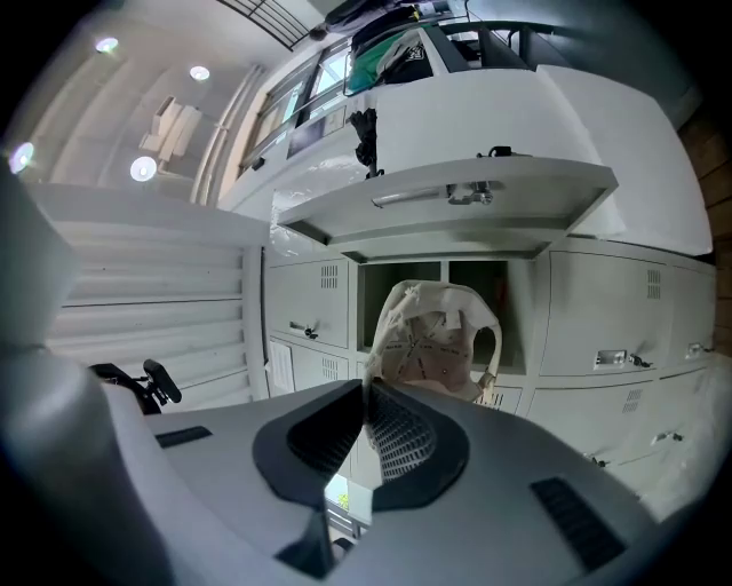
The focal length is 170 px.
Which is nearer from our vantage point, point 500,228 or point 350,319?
point 500,228

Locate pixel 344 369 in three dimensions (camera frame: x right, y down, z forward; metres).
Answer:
(-0.067, 0.224, 0.492)

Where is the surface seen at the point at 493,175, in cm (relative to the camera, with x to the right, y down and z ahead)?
(10.8, -10.1, 11.1)

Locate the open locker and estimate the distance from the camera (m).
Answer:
(373, 303), 0.539 m

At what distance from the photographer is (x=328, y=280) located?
1.677 feet

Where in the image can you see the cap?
(440,339)

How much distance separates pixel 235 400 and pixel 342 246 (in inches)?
78.37

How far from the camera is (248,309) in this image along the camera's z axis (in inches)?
55.18

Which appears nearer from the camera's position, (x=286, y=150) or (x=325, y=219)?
(x=325, y=219)

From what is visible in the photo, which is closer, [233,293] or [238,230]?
[238,230]

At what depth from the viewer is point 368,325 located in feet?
1.680

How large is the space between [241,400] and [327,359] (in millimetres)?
1699

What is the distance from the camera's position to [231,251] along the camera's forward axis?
4.471ft

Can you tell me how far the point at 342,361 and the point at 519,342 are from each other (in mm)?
481

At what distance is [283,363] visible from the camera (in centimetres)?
64.3

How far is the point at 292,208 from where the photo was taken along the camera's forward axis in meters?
0.228

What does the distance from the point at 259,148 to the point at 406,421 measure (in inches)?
143.74

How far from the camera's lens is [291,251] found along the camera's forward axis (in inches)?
28.19

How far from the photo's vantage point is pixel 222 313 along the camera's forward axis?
4.251 ft
